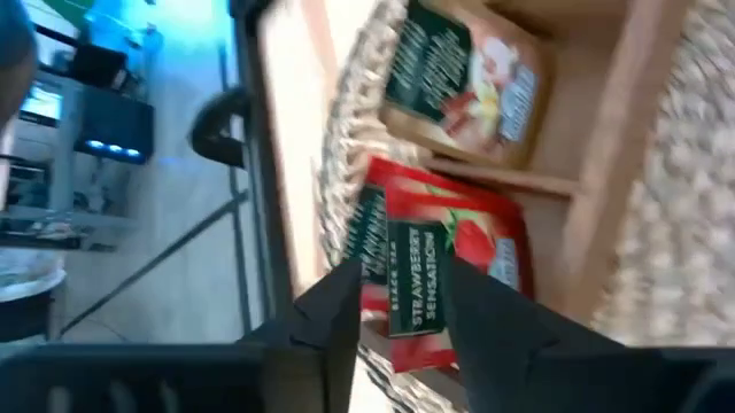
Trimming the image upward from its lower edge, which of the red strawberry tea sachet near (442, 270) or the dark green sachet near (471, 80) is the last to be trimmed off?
The dark green sachet
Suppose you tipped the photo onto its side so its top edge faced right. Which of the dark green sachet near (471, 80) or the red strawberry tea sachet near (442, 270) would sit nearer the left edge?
The red strawberry tea sachet
